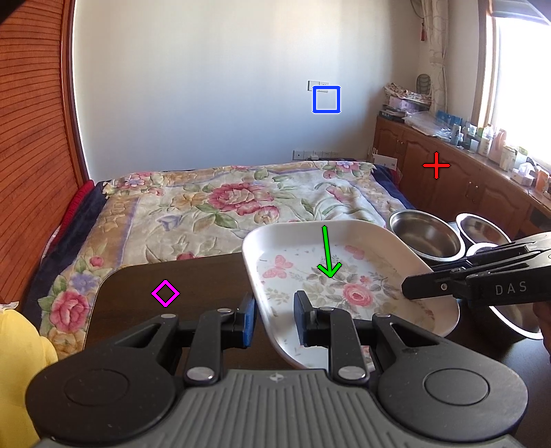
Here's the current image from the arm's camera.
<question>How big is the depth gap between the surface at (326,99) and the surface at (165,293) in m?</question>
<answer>1.55 m.</answer>
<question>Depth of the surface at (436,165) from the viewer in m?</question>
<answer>1.45 m.</answer>
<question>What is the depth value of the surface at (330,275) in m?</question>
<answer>0.21 m.</answer>
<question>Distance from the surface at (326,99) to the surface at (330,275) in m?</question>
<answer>2.03 m.</answer>
